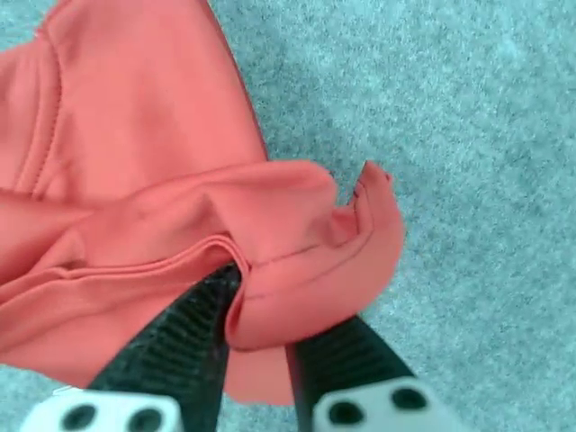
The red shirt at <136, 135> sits 17.6cm from the camera.
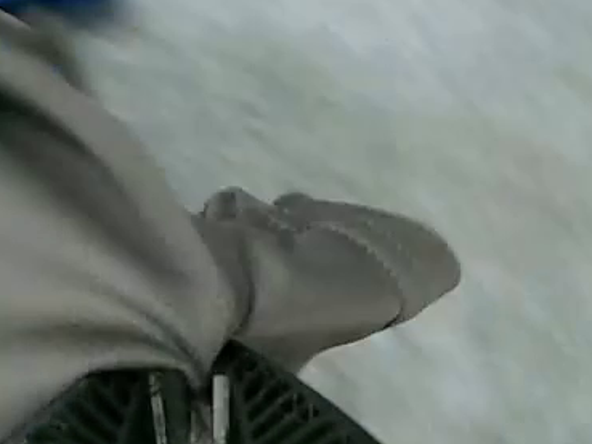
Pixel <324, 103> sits 26.4cm from the camera.
